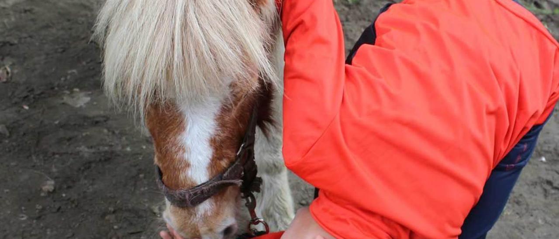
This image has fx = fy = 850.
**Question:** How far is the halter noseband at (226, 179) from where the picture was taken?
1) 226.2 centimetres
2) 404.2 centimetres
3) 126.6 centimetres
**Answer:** 3)

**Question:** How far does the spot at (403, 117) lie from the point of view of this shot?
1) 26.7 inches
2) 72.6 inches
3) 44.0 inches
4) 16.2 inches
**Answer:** 3)

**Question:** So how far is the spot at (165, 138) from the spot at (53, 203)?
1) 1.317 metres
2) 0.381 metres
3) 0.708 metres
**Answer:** 3)

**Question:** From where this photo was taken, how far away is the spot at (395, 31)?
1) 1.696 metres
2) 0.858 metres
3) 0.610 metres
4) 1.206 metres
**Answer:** 4)

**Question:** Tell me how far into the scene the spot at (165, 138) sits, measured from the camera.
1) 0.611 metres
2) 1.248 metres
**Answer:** 2)

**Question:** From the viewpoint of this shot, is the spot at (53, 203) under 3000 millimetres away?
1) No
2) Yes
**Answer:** 2)

